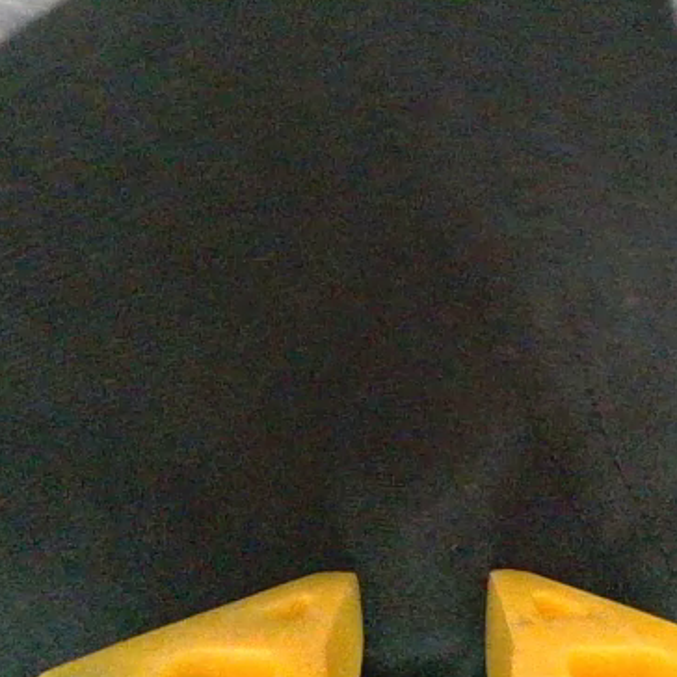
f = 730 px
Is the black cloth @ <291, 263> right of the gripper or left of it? Left.
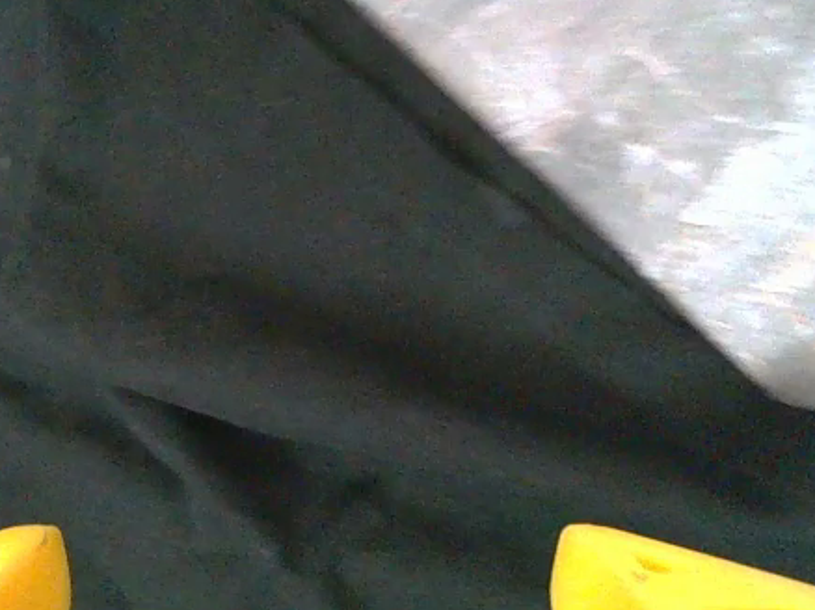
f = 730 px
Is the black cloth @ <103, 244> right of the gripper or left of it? Left.
